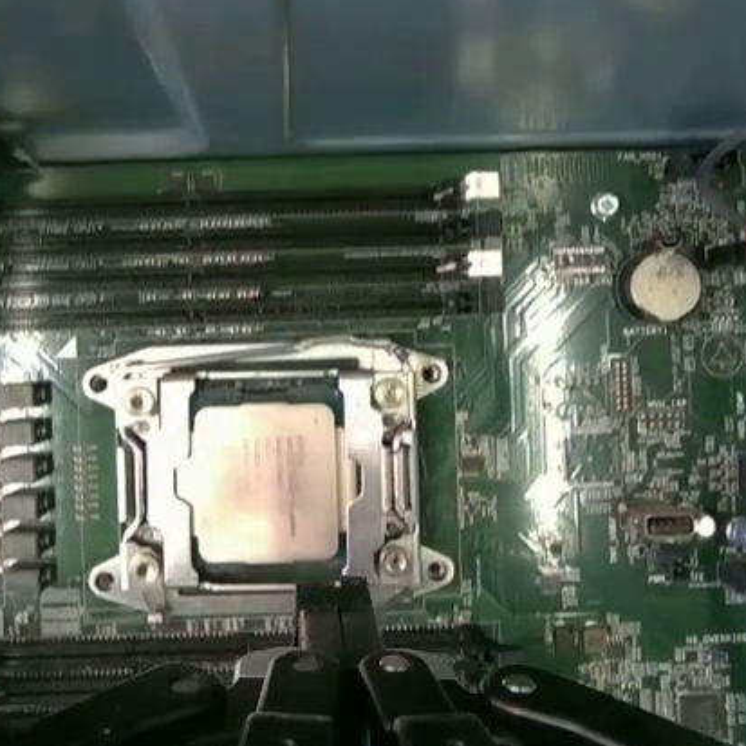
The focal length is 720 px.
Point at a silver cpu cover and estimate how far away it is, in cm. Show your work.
Location: (279, 479)
Endpoints: (118, 482), (416, 472)
Apparent size = sqrt((416 - 118)^2 + (482 - 472)^2) = 298 px
Actual size: about 8.2 cm
Distance from the camera = focal length * actual size / apparent size = 720 * 8.2 / 298 = 19.8 cm
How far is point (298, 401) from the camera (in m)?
0.198
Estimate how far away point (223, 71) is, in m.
0.147
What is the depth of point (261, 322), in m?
0.202
